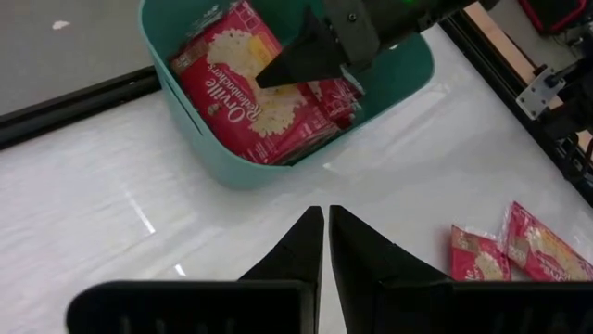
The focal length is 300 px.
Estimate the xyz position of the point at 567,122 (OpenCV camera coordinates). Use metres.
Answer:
(0.461, -0.082, 0.510)

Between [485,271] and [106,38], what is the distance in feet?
1.733

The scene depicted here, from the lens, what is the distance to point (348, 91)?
0.343 meters

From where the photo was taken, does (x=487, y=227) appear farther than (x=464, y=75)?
No

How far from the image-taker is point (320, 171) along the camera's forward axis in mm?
363

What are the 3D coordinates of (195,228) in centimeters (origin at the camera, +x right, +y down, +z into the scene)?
(-9.9, 5.6, 28.7)

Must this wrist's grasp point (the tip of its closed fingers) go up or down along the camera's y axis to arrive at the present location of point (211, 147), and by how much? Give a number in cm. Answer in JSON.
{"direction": "up", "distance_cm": 3.8}

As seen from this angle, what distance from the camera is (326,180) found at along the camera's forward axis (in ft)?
1.186

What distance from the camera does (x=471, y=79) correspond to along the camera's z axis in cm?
53.8

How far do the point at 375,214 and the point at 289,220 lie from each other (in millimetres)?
113

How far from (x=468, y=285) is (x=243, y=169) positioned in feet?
0.706

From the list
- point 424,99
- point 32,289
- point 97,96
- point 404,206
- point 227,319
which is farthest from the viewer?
point 424,99

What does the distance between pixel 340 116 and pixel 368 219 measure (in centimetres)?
12.9

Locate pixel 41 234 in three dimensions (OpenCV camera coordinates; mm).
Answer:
(-209, 52, 241)

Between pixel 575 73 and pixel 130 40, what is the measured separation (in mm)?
797

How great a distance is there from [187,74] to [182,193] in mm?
116

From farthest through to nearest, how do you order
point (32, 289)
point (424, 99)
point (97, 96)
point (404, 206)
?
point (424, 99) → point (404, 206) → point (97, 96) → point (32, 289)

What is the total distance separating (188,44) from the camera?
291 mm

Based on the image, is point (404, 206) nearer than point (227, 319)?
No

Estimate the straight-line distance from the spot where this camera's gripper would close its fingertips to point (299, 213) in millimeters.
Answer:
225

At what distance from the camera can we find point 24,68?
0.946ft

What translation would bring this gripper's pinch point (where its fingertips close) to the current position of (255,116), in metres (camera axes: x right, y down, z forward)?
(-0.052, -0.070, 0.176)

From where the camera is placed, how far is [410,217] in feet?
1.262

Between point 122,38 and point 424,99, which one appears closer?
point 122,38

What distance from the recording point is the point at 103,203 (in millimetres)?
266

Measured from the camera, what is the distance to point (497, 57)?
0.569 meters

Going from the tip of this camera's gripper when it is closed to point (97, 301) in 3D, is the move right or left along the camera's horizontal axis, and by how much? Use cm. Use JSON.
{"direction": "left", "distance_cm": 3.4}
